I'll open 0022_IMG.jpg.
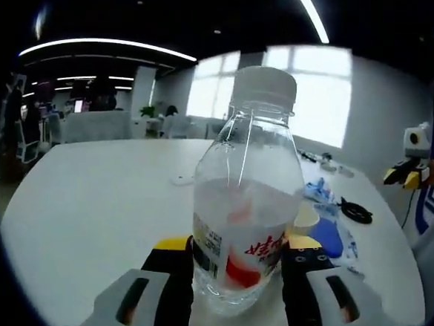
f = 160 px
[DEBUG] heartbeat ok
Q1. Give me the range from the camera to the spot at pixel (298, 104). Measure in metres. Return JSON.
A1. {"answer_m": 2.250}

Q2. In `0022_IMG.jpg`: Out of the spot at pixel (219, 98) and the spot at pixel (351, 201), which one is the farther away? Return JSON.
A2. {"answer": "spot at pixel (219, 98)"}

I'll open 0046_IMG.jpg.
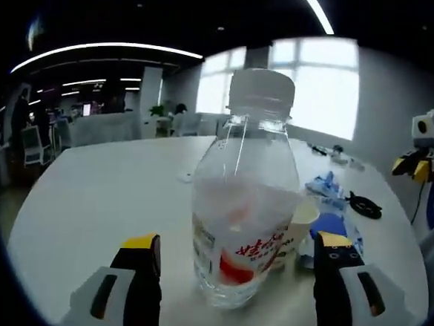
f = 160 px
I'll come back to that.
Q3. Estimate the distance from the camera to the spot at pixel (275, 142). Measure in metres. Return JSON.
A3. {"answer_m": 0.068}

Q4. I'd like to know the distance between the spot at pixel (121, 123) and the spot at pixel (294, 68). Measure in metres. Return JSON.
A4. {"answer_m": 2.753}

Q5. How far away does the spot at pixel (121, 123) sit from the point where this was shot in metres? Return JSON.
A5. {"answer_m": 0.817}

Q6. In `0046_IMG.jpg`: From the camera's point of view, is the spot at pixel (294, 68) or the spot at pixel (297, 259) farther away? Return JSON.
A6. {"answer": "spot at pixel (294, 68)"}

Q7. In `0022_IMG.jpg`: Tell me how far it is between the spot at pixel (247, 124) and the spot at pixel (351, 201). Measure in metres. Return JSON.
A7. {"answer_m": 0.550}

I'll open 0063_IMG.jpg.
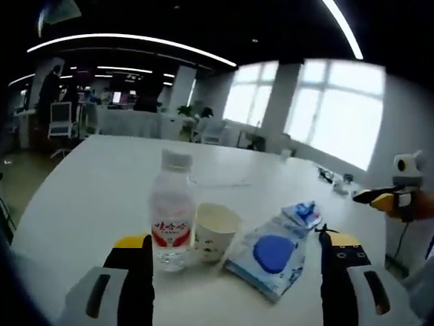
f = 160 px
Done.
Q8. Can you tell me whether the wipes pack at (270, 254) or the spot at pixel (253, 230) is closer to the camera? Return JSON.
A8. {"answer": "wipes pack at (270, 254)"}

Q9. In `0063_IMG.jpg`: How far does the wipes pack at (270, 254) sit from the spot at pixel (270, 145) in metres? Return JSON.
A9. {"answer_m": 1.420}

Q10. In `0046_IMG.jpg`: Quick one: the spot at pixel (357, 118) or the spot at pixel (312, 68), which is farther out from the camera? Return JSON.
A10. {"answer": "spot at pixel (312, 68)"}

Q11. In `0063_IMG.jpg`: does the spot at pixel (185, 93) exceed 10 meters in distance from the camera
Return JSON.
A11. {"answer": false}

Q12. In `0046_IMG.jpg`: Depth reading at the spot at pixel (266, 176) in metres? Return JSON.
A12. {"answer_m": 0.064}

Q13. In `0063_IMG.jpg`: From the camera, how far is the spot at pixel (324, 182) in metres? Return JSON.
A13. {"answer_m": 0.919}

